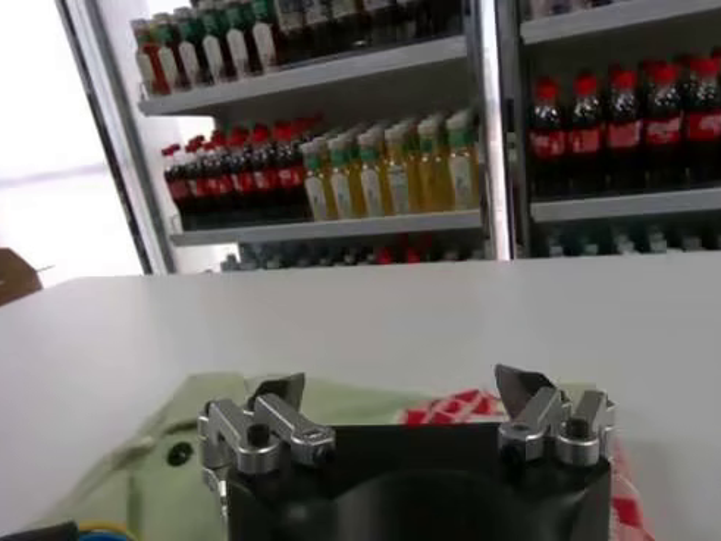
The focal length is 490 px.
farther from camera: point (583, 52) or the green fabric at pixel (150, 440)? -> Point (583, 52).
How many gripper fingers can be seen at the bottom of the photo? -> Two fingers
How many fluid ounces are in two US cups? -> Two US cups contain 16 US fluid ounces.
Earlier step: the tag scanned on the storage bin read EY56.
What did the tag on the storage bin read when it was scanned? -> The storage bin's tag read EY56.
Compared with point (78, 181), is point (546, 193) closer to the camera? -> Yep.
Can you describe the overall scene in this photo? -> A gripper is held over a pale tabletop with some cloth lying on it, part light green and part red and white. Behind the table, shelves are stocked with rows of bottled drinks, and bright light comes in from the left.
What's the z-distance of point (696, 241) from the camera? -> Approximately 1.028 m.
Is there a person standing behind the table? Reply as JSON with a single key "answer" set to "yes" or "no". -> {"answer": "no"}
